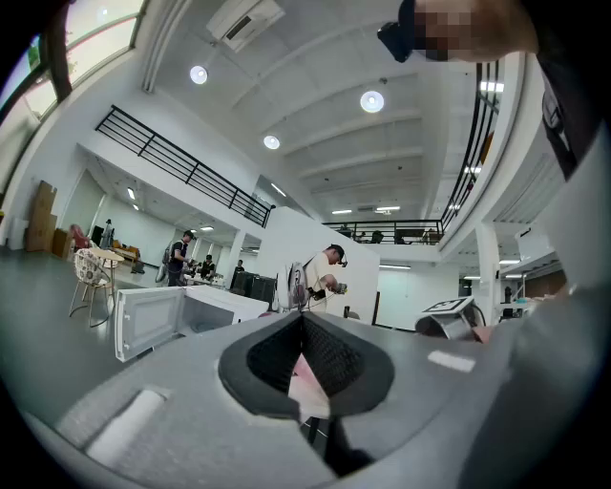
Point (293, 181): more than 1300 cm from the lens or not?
no

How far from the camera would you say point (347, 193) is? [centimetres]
627.6 cm

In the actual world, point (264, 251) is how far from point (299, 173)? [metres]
3.815 m

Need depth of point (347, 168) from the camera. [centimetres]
513.7 cm

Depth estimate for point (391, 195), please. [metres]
5.562 m

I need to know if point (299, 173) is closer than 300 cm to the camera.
no

